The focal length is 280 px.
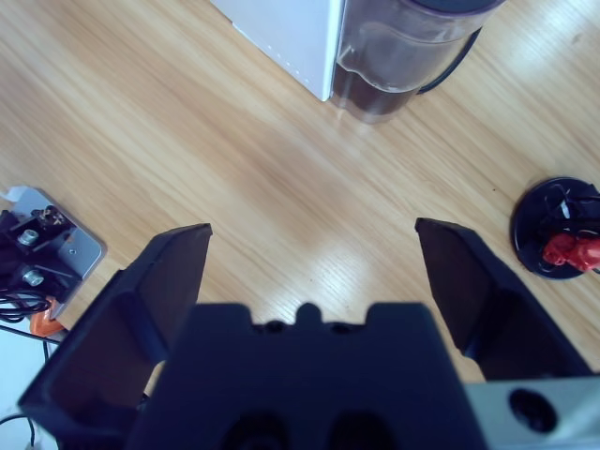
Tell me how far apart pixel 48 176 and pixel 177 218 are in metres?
0.15

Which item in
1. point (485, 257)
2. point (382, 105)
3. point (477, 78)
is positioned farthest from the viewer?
point (477, 78)

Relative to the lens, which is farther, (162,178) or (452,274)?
(162,178)

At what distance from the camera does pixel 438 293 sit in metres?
0.11

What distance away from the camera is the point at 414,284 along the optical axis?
1.011ft

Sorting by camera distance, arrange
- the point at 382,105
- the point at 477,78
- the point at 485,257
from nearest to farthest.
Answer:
the point at 485,257 < the point at 382,105 < the point at 477,78

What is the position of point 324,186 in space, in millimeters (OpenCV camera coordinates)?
(19, -57, 301)

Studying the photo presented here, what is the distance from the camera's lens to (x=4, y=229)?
0.27m

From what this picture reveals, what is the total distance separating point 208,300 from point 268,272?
0.07 meters

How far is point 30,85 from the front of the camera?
294mm

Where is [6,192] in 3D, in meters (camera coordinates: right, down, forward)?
(-0.340, -0.052, 0.302)

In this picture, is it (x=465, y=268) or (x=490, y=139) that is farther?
(x=490, y=139)

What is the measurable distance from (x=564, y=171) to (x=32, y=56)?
1.967 feet

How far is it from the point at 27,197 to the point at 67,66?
149 millimetres

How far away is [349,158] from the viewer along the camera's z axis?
298mm

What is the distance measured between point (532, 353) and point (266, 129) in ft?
0.94

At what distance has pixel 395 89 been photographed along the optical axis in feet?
0.70

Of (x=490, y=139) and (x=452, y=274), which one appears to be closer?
(x=452, y=274)

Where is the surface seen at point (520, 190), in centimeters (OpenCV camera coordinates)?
(23.1, -5.2, 29.9)

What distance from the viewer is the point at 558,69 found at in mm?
289

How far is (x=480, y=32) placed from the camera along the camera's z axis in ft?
0.94

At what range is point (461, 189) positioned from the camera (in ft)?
0.98

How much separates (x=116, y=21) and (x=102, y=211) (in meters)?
0.20
